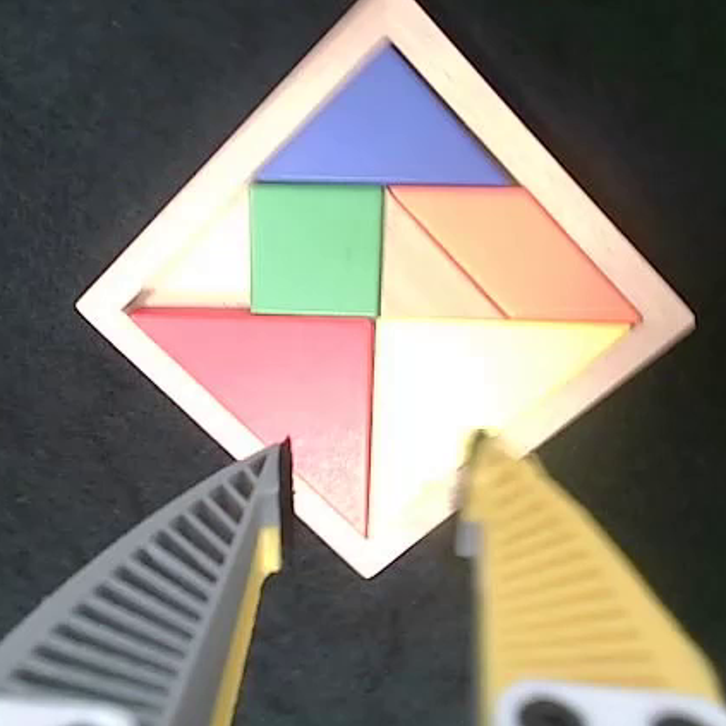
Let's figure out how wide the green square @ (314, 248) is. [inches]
Approximately 1.4 in

